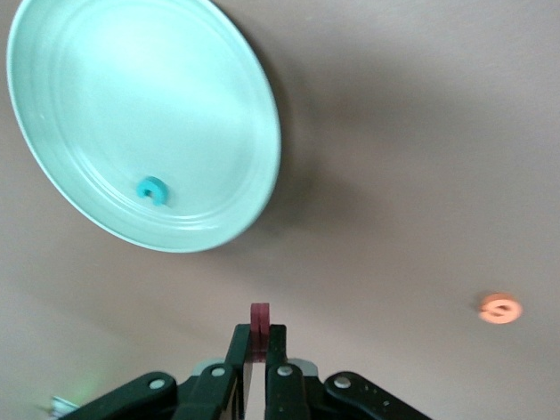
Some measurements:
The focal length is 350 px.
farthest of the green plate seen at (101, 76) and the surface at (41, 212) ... surface at (41, 212)
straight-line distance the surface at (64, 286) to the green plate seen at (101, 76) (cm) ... 25
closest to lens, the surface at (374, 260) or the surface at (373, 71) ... surface at (373, 71)
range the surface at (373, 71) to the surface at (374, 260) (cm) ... 14
